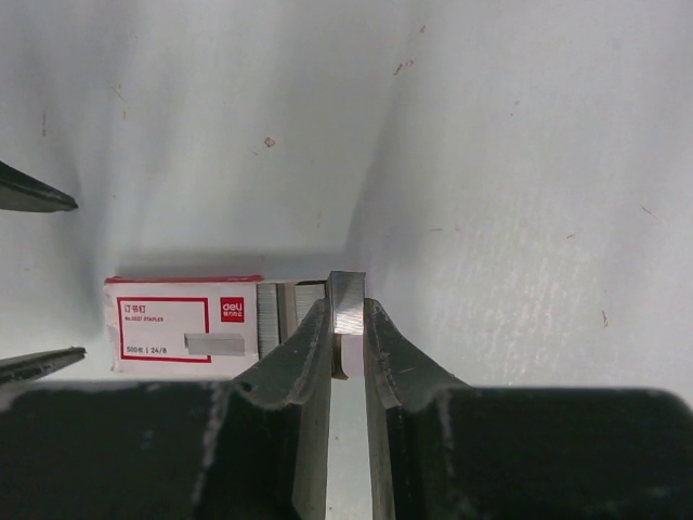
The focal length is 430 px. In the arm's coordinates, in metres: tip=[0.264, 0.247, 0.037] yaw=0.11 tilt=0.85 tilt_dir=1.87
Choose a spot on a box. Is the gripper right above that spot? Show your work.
Box: pixel (171, 325)
Spot straight below the gripper: (350, 308)
Offset right in the picture ~ -0.078 m
Offset up in the picture ~ -0.011 m
Picture right, in the arm's axes = (cos(yaw), sin(yaw)) = (cos(0.11), sin(0.11)) = (0.994, 0.110)
Picture up, in the arm's axes = (-sin(yaw), cos(yaw)) = (-0.110, 0.994)
Move = offset right * picture right + offset up * picture up = -0.078 * (0.994, 0.110) + (-0.011) * (-0.110, 0.994) = (-0.076, -0.020) m
New position = tip + move = (0.264, 0.247) + (-0.076, -0.020) = (0.188, 0.227) m
Length of the move = sqrt((-0.076)**2 + (-0.020)**2) = 0.079 m
Lined up (within 0.02 m)? 0.079 >= 0.02, so no
